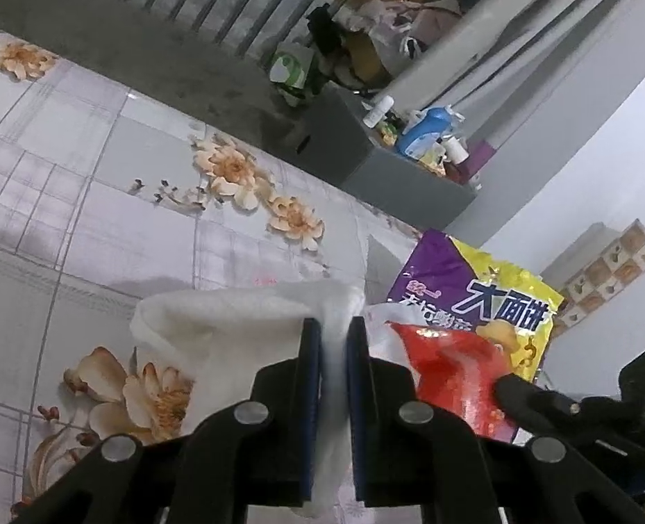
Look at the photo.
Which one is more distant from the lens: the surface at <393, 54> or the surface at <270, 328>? The surface at <393, 54>.
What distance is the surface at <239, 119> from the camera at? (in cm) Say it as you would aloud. One hundred sixty-three centimetres.
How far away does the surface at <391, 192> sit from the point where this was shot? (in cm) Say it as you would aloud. One hundred twenty-three centimetres.
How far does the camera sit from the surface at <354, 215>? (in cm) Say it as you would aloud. Fifty-two centimetres.
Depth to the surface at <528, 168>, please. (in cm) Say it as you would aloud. One hundred thirty-nine centimetres.
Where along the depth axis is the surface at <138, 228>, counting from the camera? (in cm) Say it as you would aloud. Thirty-one centimetres.
